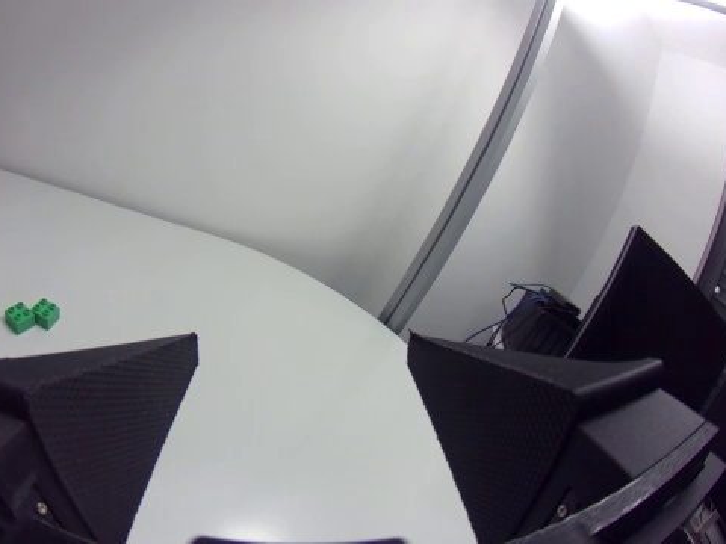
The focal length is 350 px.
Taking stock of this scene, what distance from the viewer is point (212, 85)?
60.9 cm

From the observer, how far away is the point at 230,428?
34.8 centimetres

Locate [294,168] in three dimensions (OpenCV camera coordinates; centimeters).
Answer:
(-16.0, -24.7, 78.3)

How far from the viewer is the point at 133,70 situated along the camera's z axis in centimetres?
51.6

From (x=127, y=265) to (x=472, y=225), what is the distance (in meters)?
0.97

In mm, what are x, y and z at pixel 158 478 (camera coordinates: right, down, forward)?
(-183, 202, 241)

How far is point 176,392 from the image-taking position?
0.09m

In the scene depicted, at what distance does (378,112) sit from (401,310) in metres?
0.48

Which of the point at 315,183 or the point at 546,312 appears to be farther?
the point at 546,312

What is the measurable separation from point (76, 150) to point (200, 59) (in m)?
0.36

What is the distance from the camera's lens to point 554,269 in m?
1.41

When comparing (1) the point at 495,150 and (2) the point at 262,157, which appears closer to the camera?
(1) the point at 495,150

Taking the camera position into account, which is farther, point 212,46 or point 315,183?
point 315,183

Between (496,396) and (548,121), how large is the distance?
124.7cm

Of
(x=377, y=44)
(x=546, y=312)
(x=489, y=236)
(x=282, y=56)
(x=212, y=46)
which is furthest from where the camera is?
(x=489, y=236)

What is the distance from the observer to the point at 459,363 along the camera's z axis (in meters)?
0.09

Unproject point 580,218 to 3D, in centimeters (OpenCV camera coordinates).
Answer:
(99.7, -22.2, 132.7)

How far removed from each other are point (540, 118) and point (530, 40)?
438mm

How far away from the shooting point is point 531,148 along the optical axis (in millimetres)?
1026

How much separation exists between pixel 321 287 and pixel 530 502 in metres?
0.78

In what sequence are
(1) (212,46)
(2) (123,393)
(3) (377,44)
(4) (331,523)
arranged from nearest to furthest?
(2) (123,393), (4) (331,523), (1) (212,46), (3) (377,44)

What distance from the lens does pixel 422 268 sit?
2.542 feet

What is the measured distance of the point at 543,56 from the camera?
0.59m
